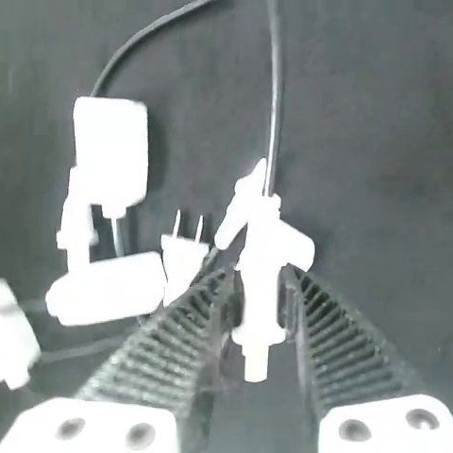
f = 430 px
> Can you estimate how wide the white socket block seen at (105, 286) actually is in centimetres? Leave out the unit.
3.0
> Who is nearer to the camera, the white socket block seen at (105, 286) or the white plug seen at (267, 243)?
white plug
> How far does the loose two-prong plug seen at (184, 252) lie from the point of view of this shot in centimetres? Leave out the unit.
22.3
